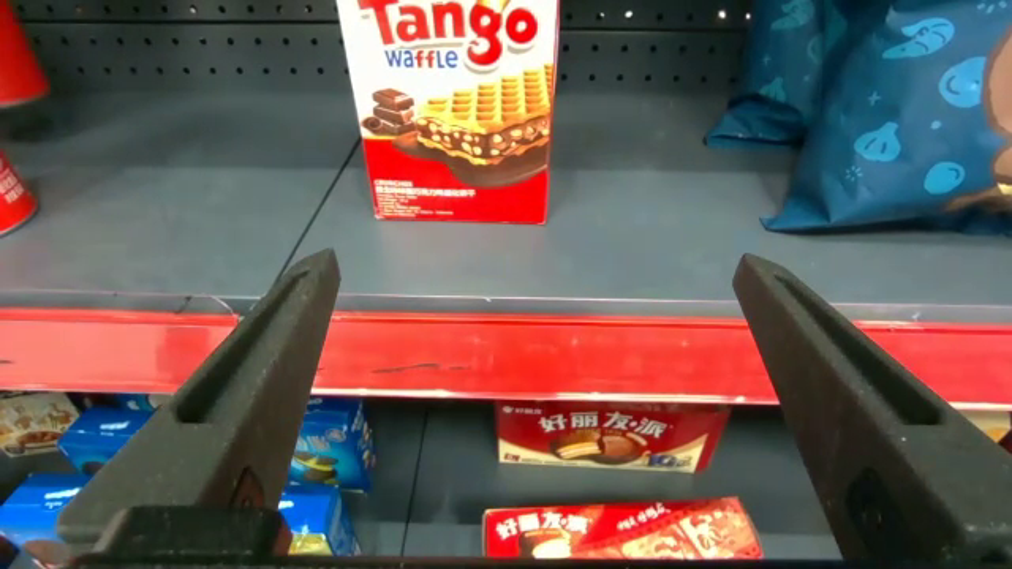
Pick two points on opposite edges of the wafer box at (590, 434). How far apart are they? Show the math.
Real size ~ 25.3 cm
Edge pixels: (497, 431), (719, 439)
Size in pixels = sqrt((719 - 497)**2 + (439 - 431)**2) = 222 px
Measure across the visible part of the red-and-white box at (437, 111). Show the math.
Real size ~ 9.1 cm
Edge pixels: (358, 111), (551, 111)
Size in pixels = 551 - 358 = 193 px
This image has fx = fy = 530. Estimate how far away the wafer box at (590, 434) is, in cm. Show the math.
Distance = focal length * real size / size in pixels = 530 * 25.3 / 222 = 60.4 cm
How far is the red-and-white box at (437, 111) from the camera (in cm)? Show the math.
Distance = focal length * real size / size in pixels = 530 * 9.1 / 193 = 25.0 cm
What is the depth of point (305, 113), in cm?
41.9
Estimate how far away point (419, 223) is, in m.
0.29
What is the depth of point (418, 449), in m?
0.63
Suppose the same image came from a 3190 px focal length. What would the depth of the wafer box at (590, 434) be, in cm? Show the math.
Distance = focal length * real size / size in pixels = 3190 * 25.3 / 222 = 363.5 cm
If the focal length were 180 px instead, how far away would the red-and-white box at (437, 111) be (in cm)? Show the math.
Distance = focal length * real size / size in pixels = 180 * 9.1 / 193 = 8.5 cm
